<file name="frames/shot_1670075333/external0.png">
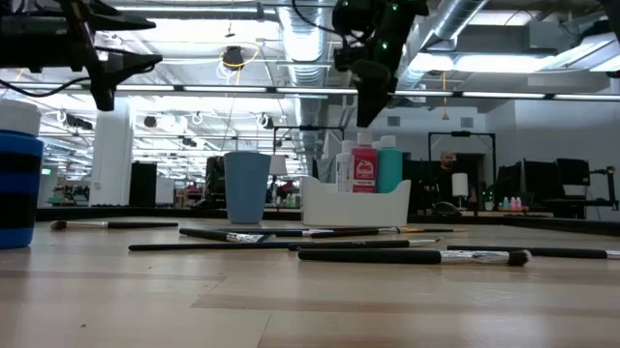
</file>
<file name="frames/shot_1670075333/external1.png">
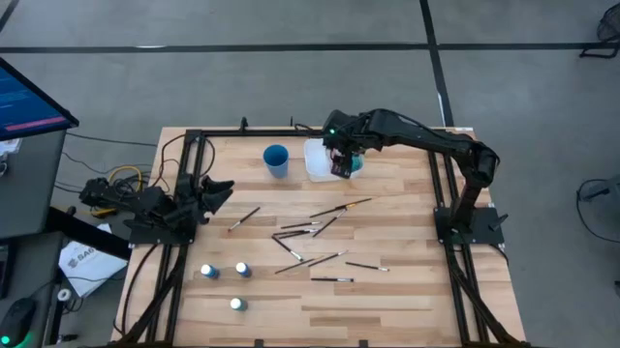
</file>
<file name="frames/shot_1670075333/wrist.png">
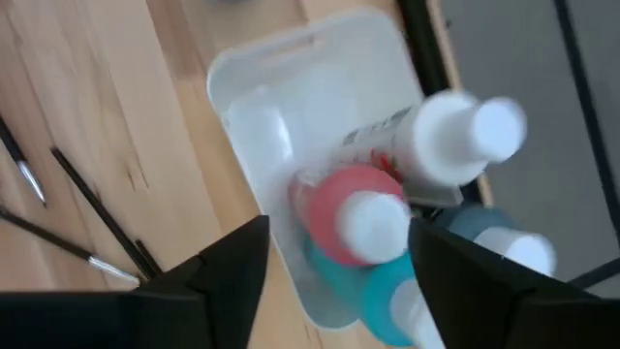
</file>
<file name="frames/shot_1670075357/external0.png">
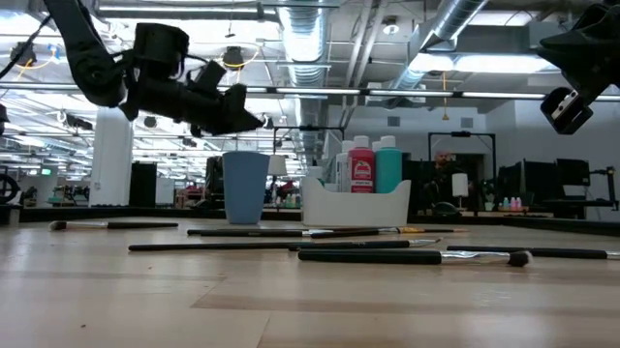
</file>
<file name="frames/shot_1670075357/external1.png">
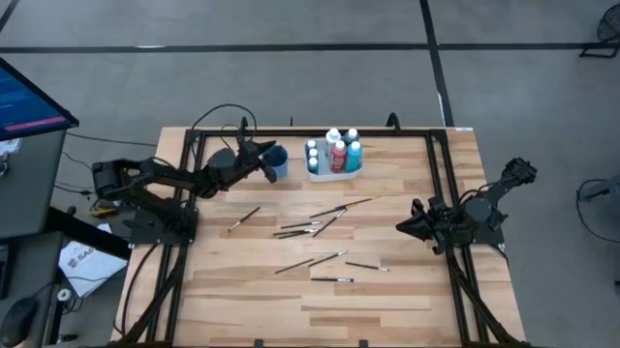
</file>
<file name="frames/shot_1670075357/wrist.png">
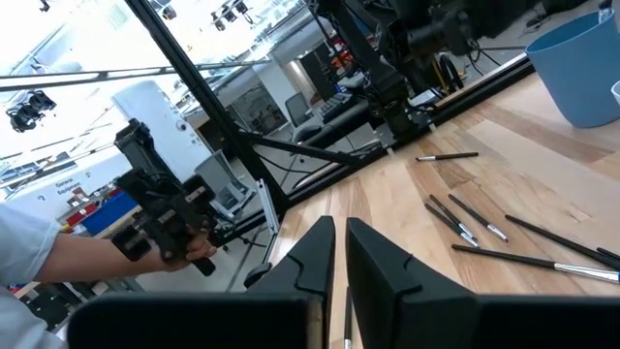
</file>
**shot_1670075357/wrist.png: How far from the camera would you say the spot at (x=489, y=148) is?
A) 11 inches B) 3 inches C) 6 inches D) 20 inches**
D) 20 inches

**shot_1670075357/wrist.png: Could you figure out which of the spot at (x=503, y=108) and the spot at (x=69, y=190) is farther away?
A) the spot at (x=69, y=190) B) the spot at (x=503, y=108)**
A) the spot at (x=69, y=190)

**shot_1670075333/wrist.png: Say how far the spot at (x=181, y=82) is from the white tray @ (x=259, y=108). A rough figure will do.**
3 inches.

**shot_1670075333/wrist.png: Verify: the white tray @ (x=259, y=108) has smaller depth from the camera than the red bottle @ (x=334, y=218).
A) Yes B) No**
B) No

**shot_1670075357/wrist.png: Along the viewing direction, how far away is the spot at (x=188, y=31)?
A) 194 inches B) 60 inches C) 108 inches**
A) 194 inches

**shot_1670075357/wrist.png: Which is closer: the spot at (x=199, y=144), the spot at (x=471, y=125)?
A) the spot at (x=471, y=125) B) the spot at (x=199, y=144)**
A) the spot at (x=471, y=125)

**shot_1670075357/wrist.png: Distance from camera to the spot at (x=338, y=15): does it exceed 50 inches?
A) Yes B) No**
B) No

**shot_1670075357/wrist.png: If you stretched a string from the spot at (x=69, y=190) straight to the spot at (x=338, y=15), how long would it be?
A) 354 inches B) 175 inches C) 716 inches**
B) 175 inches

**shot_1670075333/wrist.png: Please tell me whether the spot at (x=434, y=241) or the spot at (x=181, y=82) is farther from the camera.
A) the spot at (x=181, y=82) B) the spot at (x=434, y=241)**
A) the spot at (x=181, y=82)

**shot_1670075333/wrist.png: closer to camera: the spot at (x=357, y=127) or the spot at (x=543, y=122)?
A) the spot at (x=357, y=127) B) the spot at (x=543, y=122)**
A) the spot at (x=357, y=127)

